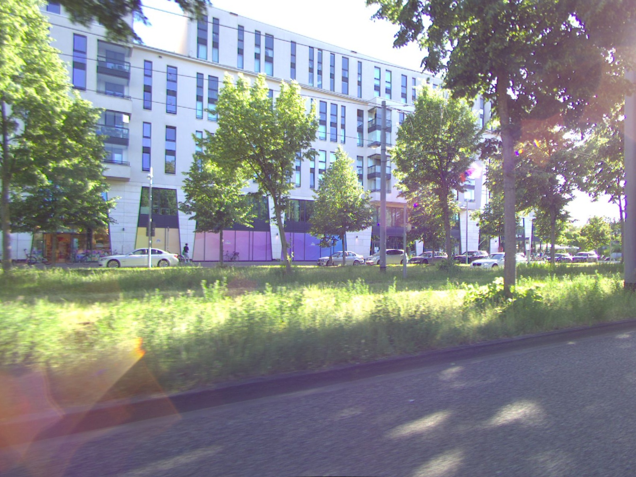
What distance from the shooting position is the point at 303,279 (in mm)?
15237

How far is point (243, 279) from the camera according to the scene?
14.3 metres

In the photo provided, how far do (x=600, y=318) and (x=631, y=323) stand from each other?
791 millimetres

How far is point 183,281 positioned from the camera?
13806mm

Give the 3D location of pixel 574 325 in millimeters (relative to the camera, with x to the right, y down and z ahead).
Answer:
(4429, 1443, 6515)

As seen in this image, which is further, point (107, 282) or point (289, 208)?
point (289, 208)

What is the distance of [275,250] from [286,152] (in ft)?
94.9

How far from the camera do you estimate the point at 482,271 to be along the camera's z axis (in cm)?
2166

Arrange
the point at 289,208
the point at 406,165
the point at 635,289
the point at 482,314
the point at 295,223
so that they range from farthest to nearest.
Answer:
the point at 295,223, the point at 406,165, the point at 289,208, the point at 635,289, the point at 482,314

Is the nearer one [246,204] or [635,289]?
[635,289]

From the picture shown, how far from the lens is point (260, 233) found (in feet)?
142

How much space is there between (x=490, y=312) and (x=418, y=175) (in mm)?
16215

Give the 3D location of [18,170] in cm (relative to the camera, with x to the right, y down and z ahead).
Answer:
(-972, -212, 1326)

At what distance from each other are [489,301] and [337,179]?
24.3 m

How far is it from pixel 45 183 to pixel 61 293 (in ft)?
47.7

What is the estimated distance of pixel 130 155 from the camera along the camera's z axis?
1473 inches

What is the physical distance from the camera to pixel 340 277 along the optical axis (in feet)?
53.0

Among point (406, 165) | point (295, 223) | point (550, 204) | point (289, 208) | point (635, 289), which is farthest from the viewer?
point (295, 223)

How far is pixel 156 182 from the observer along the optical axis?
3842 centimetres

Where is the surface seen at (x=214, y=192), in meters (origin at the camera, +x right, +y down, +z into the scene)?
(-6.70, -2.92, 25.99)

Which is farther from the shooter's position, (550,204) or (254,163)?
(550,204)

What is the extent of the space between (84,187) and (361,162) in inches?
1321

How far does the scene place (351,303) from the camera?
819cm
